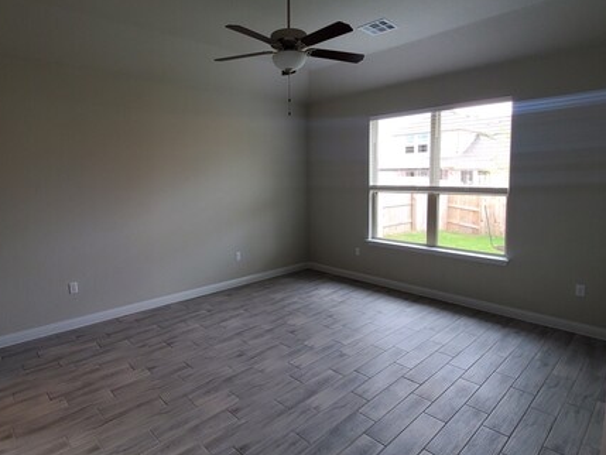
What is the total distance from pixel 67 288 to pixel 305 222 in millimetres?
3620

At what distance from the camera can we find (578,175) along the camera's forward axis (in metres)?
3.61

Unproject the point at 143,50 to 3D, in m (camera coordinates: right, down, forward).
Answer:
(-1.66, -1.84, 3.51)

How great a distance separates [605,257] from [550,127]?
1.33 meters

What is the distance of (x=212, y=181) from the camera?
4.77m

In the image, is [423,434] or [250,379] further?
[250,379]

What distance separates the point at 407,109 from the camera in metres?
4.69

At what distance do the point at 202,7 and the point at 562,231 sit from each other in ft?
13.2

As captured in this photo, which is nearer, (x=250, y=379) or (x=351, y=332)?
(x=250, y=379)

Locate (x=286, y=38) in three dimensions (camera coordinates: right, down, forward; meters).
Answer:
(-0.14, -1.38, 2.55)

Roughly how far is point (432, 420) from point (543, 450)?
58cm

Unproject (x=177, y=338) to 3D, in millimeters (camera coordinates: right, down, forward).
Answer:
(-1270, 1098, 3507)

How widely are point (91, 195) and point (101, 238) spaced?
0.48 meters

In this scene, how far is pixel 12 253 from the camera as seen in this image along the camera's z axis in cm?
328

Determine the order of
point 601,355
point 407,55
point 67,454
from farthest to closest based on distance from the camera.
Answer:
1. point 407,55
2. point 601,355
3. point 67,454

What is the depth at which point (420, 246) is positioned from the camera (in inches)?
191

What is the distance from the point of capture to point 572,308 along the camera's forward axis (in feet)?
12.3

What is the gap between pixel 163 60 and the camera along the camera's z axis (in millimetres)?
3750

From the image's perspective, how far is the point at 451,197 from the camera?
15.1 ft

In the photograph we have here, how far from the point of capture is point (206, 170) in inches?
185

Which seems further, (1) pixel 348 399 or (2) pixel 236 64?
(2) pixel 236 64

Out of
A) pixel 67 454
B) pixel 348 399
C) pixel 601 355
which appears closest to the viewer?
pixel 67 454

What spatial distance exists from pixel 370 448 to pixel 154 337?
92.3 inches
